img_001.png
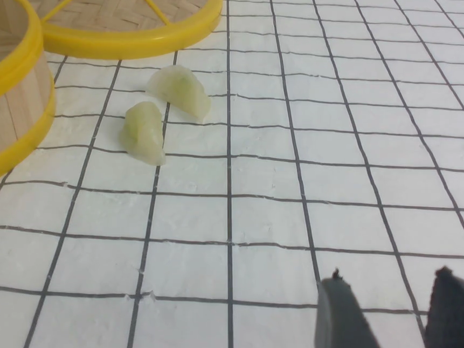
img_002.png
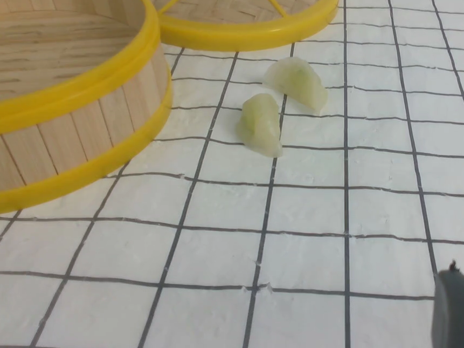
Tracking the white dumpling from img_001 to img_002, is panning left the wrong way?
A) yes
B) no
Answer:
A) yes
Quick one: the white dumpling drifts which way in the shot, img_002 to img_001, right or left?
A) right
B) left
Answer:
B) left
